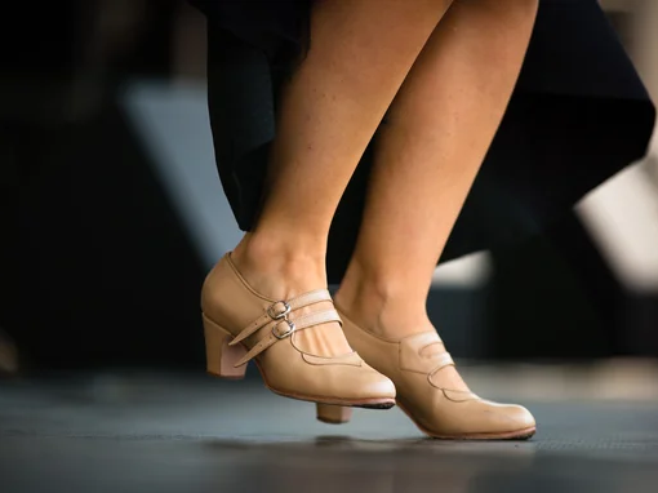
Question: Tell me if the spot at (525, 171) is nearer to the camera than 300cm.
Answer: yes

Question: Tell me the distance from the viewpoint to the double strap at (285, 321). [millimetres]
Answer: Somewhere near 1673mm.

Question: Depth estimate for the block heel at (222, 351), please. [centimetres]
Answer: Roughly 172.7cm from the viewpoint.

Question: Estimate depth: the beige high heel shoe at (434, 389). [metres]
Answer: Roughly 1.756m from the viewpoint.

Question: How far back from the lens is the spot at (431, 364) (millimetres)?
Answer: 1771mm.

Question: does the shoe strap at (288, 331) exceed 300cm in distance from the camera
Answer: no

